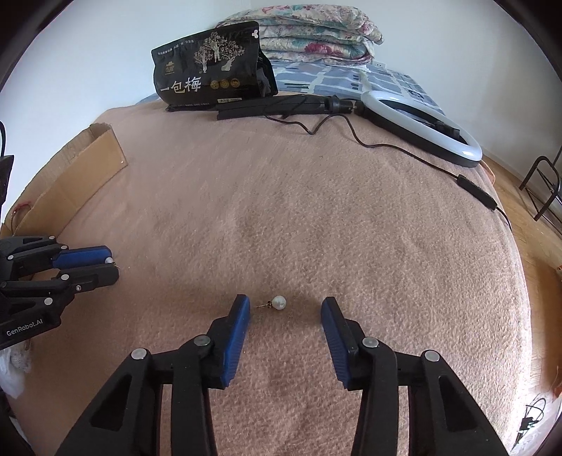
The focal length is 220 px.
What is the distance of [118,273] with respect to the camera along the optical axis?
137mm

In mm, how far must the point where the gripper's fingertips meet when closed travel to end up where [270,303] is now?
8

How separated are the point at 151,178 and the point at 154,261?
11.8 centimetres

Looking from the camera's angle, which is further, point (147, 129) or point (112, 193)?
point (147, 129)

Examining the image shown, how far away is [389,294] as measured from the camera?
0.13 metres

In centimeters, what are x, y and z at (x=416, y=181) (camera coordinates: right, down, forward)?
(14.8, -6.9, 19.8)

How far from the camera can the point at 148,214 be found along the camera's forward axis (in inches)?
6.88

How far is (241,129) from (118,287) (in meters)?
0.24

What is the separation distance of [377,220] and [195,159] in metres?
0.20

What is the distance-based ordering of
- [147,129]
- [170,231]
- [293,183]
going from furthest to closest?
[147,129]
[293,183]
[170,231]

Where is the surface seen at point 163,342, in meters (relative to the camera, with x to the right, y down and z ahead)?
(-0.076, 0.063, 0.112)

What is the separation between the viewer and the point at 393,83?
584 millimetres

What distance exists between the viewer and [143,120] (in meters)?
0.33

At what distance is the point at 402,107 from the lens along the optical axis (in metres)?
0.35

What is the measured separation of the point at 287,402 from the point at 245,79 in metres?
0.37

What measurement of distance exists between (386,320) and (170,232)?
0.17 m

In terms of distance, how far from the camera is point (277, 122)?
267 millimetres

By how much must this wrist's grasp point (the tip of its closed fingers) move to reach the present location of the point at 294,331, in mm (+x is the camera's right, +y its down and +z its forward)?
(6, 15, -11)

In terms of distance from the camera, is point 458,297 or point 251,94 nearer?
point 458,297

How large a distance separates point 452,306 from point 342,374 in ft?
0.38

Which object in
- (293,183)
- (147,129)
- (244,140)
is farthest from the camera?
(147,129)

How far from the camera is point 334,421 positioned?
0.285 ft

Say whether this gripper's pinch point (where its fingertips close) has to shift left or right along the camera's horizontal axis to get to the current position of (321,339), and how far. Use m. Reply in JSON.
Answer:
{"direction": "right", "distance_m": 0.022}

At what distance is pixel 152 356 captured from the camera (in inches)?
2.47

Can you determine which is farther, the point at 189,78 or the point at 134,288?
the point at 189,78

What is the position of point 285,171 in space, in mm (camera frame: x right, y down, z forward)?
(3, -70, 201)

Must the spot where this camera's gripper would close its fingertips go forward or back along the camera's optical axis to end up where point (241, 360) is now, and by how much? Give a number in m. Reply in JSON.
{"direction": "back", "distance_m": 0.021}
